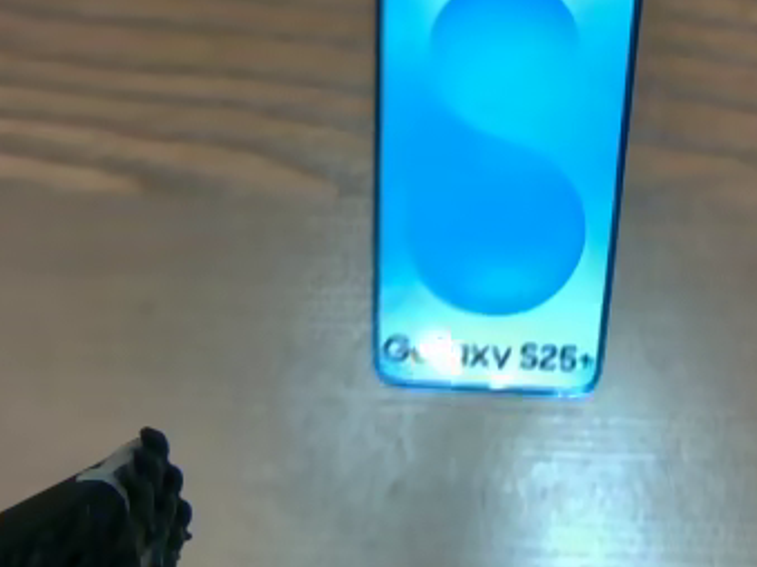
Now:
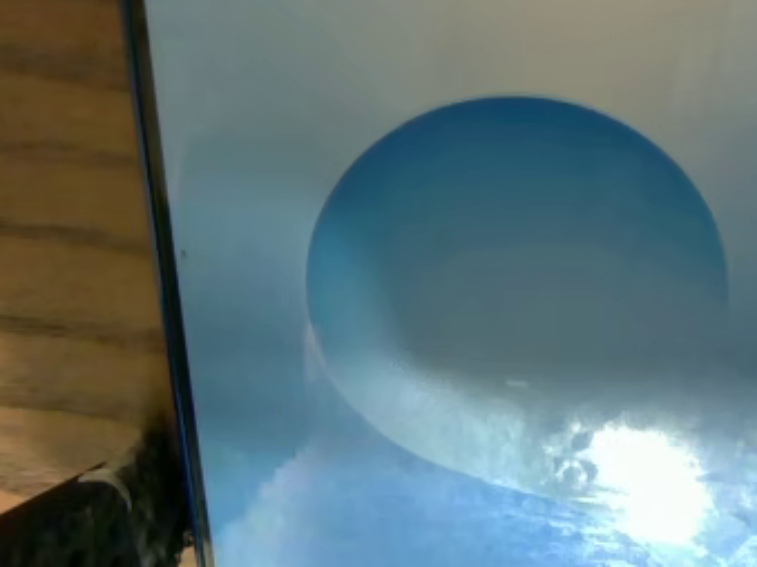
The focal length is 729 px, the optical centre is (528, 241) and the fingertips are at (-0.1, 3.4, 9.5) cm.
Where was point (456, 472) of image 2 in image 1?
[484, 130]
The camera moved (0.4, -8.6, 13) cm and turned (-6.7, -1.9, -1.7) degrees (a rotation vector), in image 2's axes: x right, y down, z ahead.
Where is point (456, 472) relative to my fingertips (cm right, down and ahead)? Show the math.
Match in image 1: (484, 130)
Lens distortion: small
Without the rotation = (484, 130) rotated by (6.7, 1.9, 1.7) degrees = (512, 40)
Disparity in y = 40 − 472 = -432 px
Pixels from centre = 40 − 241 = -201 px
Depth = (focal length × move down − pixels from centre × move ahead) ÷ disparity = (729 × (-8.6) − (-201) × 13) ÷ (-432) = (-6269.4 − (-2613)) ÷ (-432) = -3656.4 ÷ (-432) = 8.5 cm
Right of the camera = (x − centre x) × depth ÷ focal length = (456 − 528) × 8.5 ÷ 729 = -0.8 cm
Down from the camera = (y − centre y) × depth ÷ focal length = (472 − 241) × 8.5 ÷ 729 = 2.7 cm
From the fingertips = (right, down, depth) − fingertips = (-0.8, 2.7, 8.5) − (-0.1, 3.4, 9.5) = (-0.7, -0.7, -1.0) cm
Between the fingers? maybe
